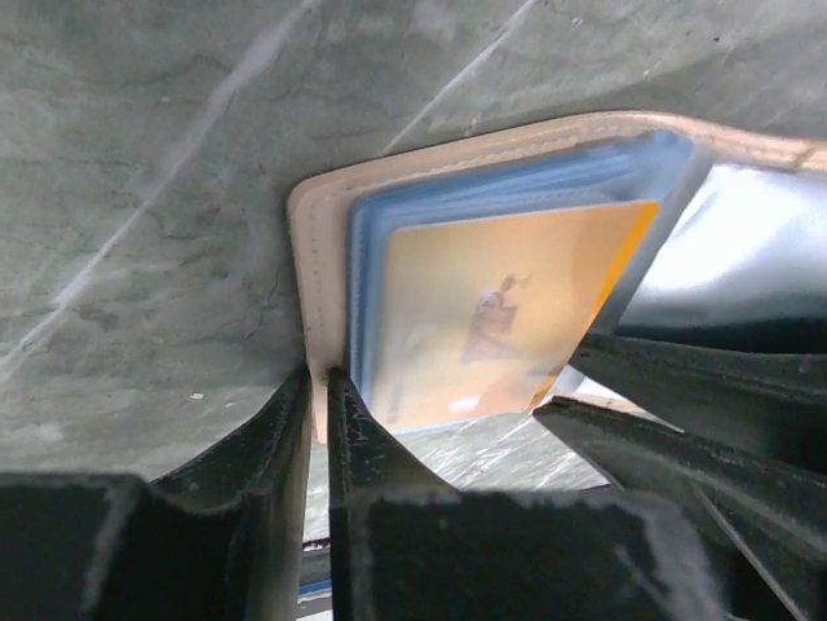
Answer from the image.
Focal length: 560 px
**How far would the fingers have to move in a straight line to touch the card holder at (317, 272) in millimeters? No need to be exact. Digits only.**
41

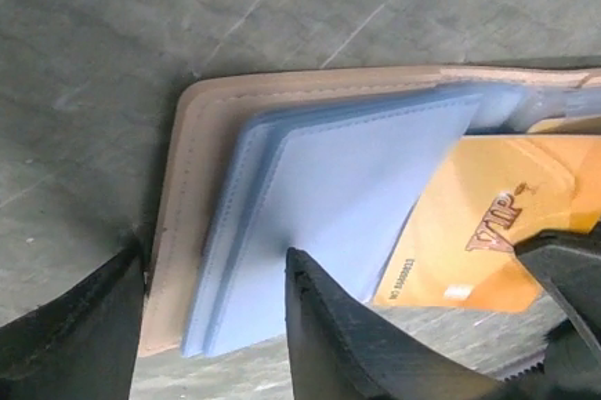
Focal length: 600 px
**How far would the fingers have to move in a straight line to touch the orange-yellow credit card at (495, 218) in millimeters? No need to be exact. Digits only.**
84

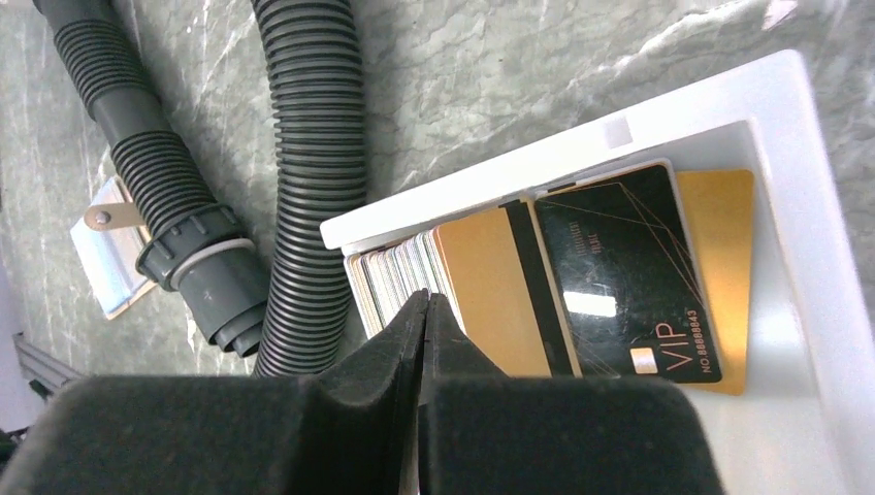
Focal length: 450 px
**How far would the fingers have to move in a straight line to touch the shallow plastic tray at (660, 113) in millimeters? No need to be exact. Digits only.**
88

